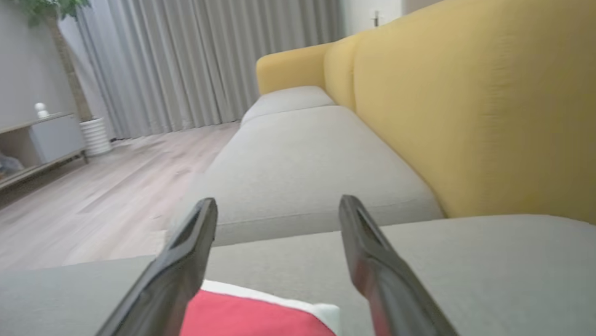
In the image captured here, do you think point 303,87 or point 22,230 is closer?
point 22,230

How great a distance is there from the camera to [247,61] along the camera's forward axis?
3504mm

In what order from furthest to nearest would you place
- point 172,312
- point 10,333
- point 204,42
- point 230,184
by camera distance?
point 204,42, point 230,184, point 10,333, point 172,312

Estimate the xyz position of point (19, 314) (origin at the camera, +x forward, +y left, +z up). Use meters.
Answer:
(0.320, 0.333, -0.175)

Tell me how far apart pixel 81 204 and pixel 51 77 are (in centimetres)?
193.1

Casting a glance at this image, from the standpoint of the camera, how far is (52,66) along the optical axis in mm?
2864

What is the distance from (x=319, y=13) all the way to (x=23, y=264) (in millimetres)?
3331

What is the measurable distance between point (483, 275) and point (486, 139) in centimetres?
27.3

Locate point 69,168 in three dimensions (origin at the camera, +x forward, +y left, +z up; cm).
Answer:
(269.4, 216.1, 0.4)

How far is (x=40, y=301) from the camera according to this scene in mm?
342

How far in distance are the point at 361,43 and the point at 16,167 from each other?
8.572 feet

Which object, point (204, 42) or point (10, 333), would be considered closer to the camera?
point (10, 333)

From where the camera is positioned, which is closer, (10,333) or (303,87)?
(10,333)

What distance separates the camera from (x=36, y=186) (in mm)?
2252

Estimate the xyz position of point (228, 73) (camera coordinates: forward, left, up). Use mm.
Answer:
(3537, 811, 1099)

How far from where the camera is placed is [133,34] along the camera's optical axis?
337.1cm

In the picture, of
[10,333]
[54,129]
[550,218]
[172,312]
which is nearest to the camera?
[172,312]

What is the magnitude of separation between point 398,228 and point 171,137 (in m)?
3.286

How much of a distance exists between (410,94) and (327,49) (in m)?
2.027

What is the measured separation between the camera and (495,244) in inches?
14.27

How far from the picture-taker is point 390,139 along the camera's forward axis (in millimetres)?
925

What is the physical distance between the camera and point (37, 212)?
67.89 inches

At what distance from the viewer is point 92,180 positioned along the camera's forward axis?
2.183 m
